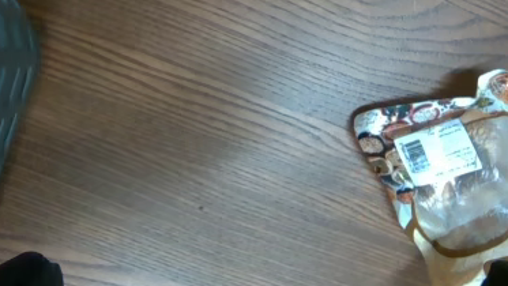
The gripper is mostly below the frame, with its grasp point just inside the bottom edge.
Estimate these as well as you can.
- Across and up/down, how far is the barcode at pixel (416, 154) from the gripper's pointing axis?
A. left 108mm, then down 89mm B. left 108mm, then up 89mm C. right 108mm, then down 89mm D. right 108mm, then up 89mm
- C
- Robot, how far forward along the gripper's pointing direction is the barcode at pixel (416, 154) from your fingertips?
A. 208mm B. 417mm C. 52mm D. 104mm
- A
